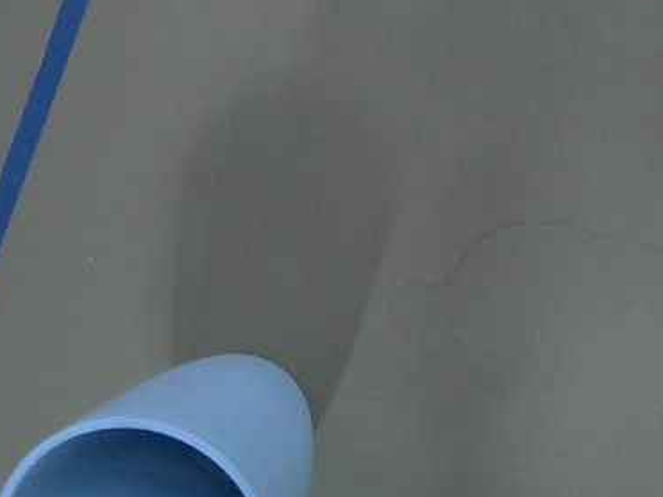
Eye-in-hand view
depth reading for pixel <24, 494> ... 0.235 m
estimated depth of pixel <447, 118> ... 0.296 m
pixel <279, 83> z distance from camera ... 0.304 m
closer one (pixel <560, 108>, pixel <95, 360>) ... Pixel <560, 108>
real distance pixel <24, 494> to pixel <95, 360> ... 0.103 m
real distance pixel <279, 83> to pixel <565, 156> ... 0.108 m
